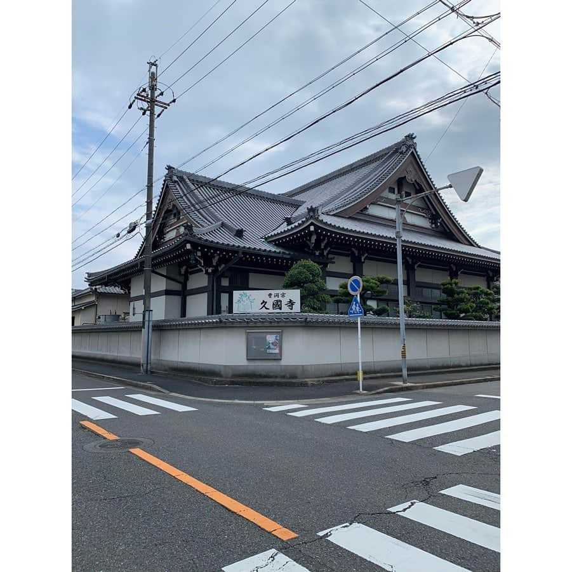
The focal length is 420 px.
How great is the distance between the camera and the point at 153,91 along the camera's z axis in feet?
55.1

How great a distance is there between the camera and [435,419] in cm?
787

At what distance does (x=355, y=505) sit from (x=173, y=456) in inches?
100

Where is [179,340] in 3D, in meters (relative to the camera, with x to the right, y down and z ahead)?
(-3.93, 2.02, 15.49)

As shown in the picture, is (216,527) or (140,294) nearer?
(216,527)

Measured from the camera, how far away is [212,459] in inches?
200

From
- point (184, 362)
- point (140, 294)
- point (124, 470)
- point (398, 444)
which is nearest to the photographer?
point (124, 470)

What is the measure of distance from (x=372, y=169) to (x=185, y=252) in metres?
12.3

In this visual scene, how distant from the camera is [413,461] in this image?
17.1ft

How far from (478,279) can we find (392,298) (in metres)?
7.68

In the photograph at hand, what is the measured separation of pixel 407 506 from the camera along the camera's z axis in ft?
12.4

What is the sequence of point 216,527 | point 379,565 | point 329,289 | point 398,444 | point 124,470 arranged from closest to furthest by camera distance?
point 379,565
point 216,527
point 124,470
point 398,444
point 329,289

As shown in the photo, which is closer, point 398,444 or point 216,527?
point 216,527

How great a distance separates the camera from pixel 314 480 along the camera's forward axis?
4406 millimetres

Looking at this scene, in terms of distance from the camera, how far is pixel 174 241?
16.0 meters

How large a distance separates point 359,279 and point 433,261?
10819 millimetres

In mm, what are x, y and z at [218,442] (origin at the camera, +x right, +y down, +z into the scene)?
(-965, 2227, 5941)

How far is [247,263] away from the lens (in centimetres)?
1712

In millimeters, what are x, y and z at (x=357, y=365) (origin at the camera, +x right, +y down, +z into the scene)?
(2424, 2706, 14266)

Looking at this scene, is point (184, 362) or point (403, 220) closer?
point (184, 362)

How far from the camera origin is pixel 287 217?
21828 millimetres

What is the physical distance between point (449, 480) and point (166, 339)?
13.4 metres

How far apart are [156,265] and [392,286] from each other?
1091 centimetres
